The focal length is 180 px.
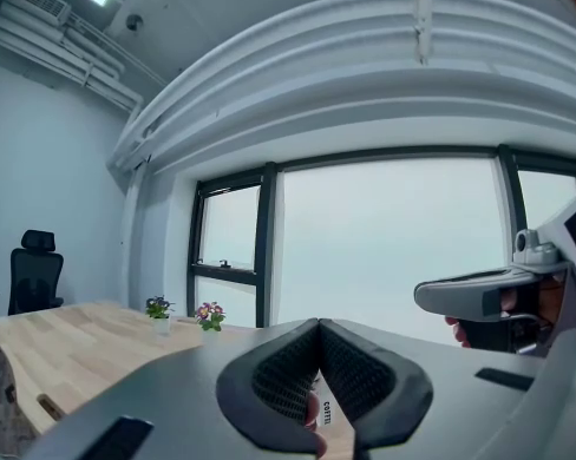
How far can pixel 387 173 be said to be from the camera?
1.018 metres

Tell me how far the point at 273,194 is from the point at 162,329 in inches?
43.13

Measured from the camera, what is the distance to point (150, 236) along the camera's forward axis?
1729mm

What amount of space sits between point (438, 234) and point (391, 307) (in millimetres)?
527

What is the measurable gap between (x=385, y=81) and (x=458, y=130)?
1.625ft

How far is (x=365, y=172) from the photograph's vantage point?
1.093 m

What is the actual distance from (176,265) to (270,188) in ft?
3.872

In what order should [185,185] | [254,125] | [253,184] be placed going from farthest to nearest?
[185,185] > [253,184] > [254,125]

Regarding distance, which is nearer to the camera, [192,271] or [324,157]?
[324,157]

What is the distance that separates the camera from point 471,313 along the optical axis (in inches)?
3.09

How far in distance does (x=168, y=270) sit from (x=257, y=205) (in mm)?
1043

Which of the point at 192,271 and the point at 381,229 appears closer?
the point at 381,229

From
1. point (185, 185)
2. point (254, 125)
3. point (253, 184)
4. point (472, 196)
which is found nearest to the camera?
point (472, 196)

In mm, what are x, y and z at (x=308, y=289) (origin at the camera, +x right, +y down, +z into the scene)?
(137, 411, 1180)

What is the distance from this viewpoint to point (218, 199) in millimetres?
1711

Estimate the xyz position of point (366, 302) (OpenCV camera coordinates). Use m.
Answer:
(0.477, 0.452, 0.981)

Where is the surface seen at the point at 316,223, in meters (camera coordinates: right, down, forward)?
(0.198, -0.046, 1.214)

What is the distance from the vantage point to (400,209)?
0.954 m

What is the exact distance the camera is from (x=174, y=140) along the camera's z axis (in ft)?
4.689

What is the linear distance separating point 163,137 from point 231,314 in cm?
164.9

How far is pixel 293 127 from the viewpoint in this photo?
101.7 cm

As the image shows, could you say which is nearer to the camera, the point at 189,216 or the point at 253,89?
the point at 253,89

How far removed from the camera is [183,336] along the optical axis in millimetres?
605
